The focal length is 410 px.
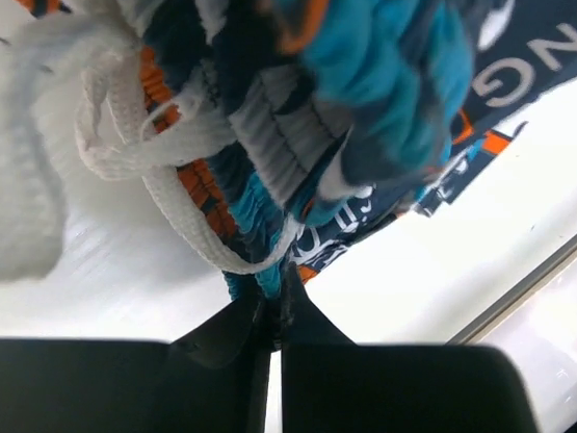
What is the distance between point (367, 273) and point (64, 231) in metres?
0.141

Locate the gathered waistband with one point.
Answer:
(274, 147)

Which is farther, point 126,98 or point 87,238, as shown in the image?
point 87,238

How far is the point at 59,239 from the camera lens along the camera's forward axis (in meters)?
0.136

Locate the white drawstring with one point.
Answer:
(119, 142)

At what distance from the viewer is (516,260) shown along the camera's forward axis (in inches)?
10.89

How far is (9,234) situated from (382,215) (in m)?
0.119

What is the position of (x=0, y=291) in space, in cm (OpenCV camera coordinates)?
(-9.3, 2.4, 13.7)

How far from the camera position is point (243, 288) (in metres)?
0.117

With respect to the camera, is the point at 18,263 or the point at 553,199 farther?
the point at 553,199

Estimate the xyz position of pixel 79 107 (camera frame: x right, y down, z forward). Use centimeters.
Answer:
(-5.7, -3.0, 11.6)

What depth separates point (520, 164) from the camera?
21.9 cm

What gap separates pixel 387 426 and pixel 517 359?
1.344 ft

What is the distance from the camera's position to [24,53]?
98 mm

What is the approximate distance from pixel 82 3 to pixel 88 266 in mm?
88

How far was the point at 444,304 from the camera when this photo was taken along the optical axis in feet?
0.871

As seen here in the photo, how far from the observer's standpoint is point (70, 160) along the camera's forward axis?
124 millimetres

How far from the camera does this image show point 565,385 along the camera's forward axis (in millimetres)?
494

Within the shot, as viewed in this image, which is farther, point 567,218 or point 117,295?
point 567,218
